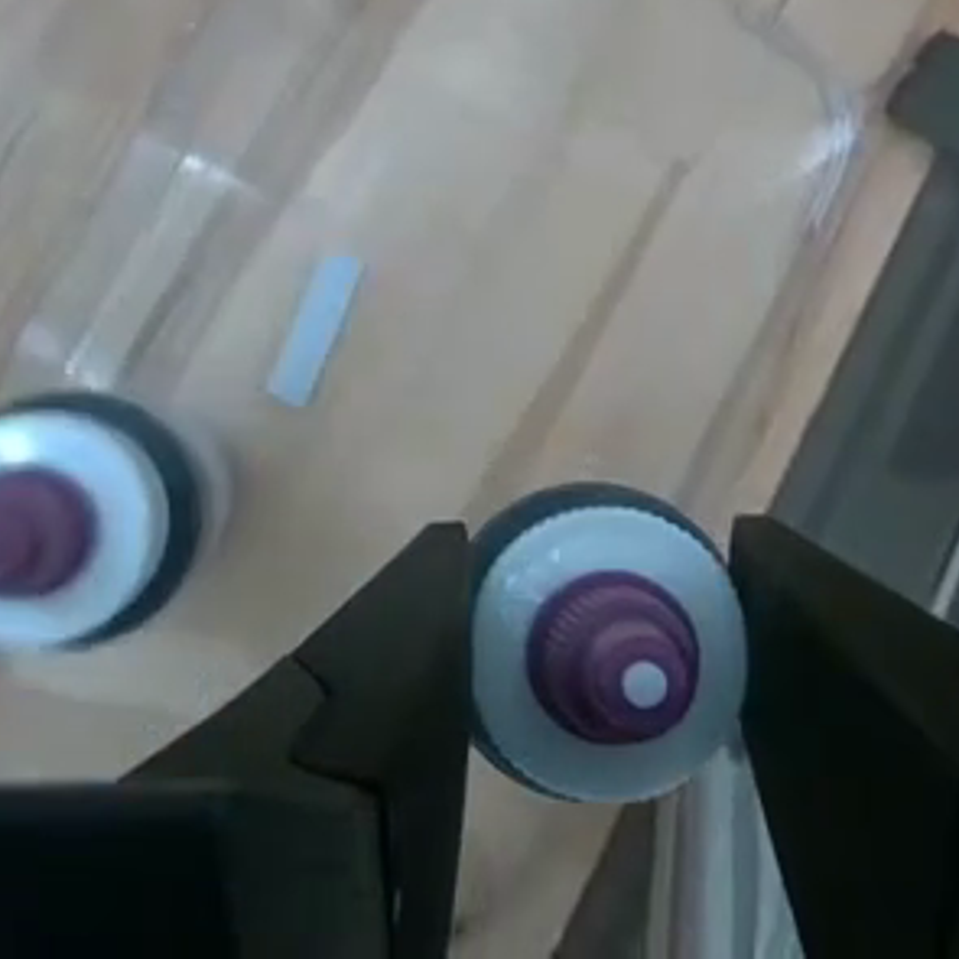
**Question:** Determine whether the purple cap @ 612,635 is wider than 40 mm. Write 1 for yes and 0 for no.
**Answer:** 0

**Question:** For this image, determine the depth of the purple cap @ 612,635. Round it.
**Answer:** Roughly 9 cm.

